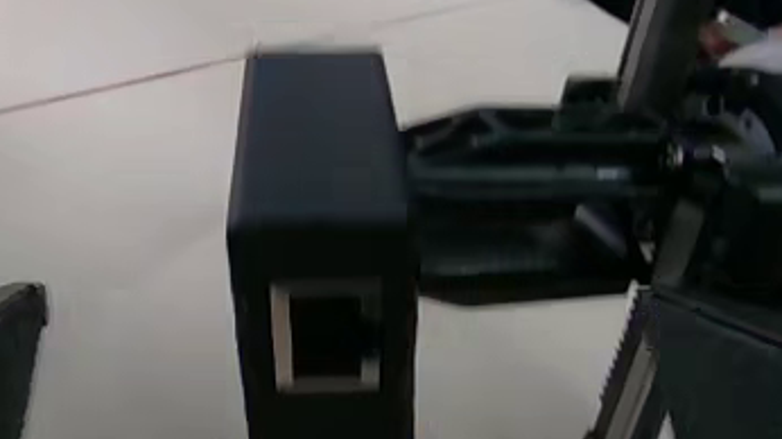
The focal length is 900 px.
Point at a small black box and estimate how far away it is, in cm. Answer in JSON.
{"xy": [319, 222], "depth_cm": 10.0}
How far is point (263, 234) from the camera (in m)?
0.100
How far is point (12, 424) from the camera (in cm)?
9.0
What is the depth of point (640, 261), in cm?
15.6
